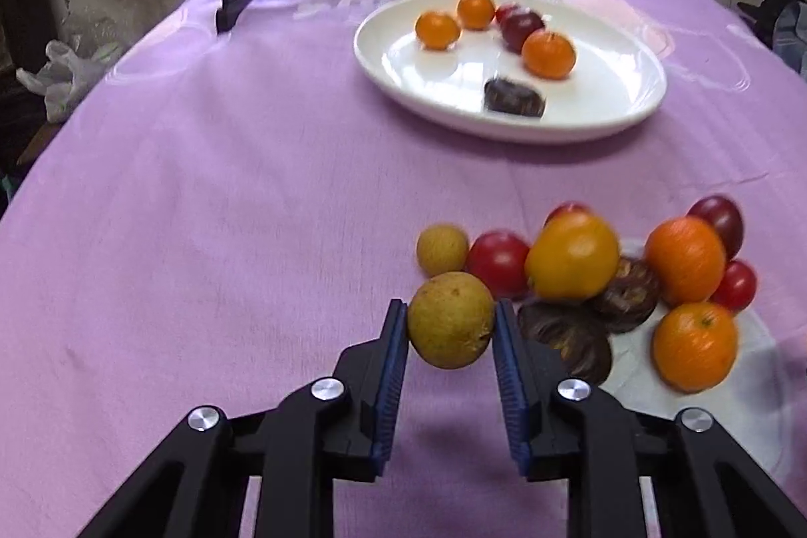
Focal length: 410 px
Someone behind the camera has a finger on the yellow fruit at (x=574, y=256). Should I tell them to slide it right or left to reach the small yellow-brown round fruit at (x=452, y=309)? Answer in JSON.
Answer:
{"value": "left"}
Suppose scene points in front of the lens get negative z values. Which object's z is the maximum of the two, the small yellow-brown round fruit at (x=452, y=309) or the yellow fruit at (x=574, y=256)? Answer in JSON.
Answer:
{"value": "the small yellow-brown round fruit"}
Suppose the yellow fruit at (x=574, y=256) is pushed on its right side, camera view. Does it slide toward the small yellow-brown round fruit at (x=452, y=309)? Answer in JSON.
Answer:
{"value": "yes"}
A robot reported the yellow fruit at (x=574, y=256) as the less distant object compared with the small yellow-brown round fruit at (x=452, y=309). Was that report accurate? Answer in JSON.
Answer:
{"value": "no"}
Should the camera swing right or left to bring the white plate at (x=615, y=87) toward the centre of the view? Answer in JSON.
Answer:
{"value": "right"}
